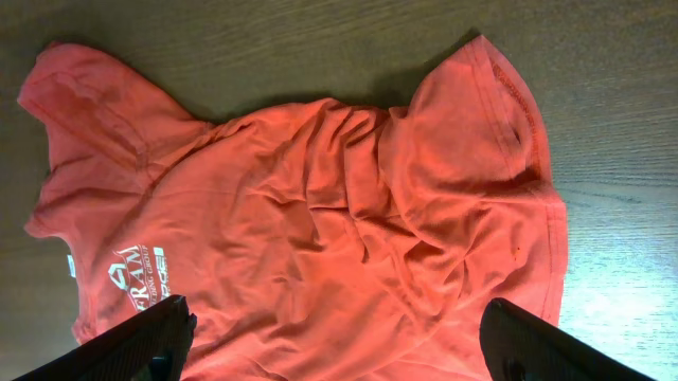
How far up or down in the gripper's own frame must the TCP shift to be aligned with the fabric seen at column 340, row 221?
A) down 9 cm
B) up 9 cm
A)
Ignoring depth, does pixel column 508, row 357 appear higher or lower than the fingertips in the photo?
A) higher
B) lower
B)
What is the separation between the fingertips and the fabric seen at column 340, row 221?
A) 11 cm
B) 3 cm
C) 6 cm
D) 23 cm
D)
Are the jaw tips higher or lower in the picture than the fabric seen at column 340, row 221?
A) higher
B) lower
B)
